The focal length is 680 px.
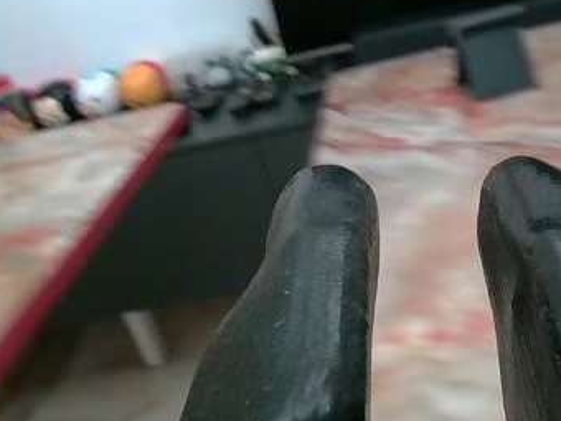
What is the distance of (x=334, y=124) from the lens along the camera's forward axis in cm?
68.0

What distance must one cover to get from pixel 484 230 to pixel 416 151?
1.536 ft

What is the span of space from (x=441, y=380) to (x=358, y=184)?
0.769 feet

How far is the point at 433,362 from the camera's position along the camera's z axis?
32.1 centimetres

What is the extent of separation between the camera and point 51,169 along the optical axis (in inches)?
31.94

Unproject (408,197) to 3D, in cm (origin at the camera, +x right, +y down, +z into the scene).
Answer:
(9.4, -0.9, 48.4)

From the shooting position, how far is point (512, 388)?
84 mm

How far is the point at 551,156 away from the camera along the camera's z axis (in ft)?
1.562

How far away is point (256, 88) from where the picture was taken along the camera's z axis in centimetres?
144.6

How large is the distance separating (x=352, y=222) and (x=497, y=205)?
2.3 cm

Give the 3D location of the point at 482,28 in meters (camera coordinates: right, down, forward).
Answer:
(0.193, -0.174, 0.615)

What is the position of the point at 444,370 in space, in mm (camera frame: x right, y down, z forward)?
(77, 75, 313)

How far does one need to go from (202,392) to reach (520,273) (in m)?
0.037

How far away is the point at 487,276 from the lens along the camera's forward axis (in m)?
0.101

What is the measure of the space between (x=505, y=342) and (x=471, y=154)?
45.7 cm

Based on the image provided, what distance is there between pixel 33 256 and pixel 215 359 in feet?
1.787

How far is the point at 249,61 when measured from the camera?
1.527 metres

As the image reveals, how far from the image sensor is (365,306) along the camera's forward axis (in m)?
0.069
